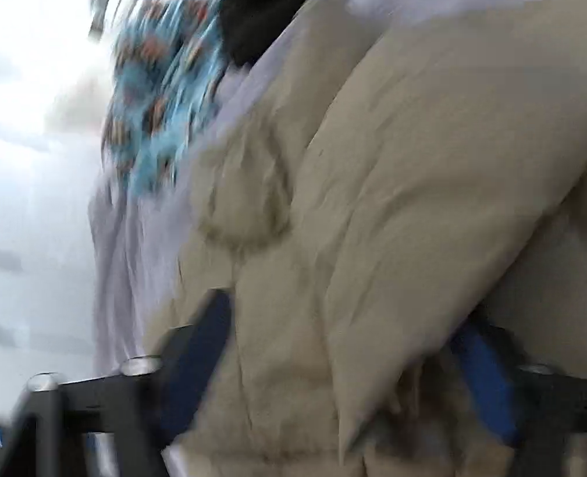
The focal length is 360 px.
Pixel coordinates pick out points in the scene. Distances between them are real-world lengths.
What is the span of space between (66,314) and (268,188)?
1.85 m

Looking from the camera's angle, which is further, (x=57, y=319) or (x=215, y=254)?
(x=57, y=319)

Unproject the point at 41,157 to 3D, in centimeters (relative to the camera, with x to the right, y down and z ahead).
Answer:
(-151.7, -42.3, 172.0)

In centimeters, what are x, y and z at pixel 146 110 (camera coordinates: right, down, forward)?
(-27.0, -22.2, 58.5)

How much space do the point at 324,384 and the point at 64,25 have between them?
2.12m

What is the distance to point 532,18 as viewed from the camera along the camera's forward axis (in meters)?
0.11

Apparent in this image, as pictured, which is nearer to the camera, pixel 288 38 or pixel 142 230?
pixel 288 38

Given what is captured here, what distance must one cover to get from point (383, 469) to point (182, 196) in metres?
0.38

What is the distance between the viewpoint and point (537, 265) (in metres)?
0.11

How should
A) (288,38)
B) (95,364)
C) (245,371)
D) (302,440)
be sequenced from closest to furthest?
(302,440) < (245,371) < (288,38) < (95,364)

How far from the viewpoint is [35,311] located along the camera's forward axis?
4.814 ft

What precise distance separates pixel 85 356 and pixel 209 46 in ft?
5.62

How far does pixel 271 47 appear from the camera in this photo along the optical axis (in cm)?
33.6

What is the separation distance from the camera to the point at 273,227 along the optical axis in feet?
0.82

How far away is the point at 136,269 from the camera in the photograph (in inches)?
24.73

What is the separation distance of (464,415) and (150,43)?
72.1 cm

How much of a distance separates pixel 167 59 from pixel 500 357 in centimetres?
71.6

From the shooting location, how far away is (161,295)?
1.553 ft

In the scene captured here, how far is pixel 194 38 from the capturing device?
499mm

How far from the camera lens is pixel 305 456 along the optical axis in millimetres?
199

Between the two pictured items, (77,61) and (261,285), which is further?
(77,61)

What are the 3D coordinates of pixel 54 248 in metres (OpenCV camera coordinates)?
(-1.311, 0.084, 1.665)

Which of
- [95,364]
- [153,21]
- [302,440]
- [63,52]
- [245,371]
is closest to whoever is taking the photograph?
[302,440]
